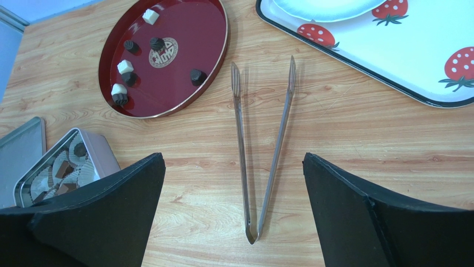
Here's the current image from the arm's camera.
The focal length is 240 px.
The gripper backs away from the red plate at pixel x=191, y=24 by moving to the right.
to line up with the gripper, the dark round chocolate at pixel x=79, y=148 should go in the frame to the right.
In image terms, the vertical direction the dark round chocolate at pixel x=79, y=148 must move to reach the red plate at pixel x=191, y=24 is up.
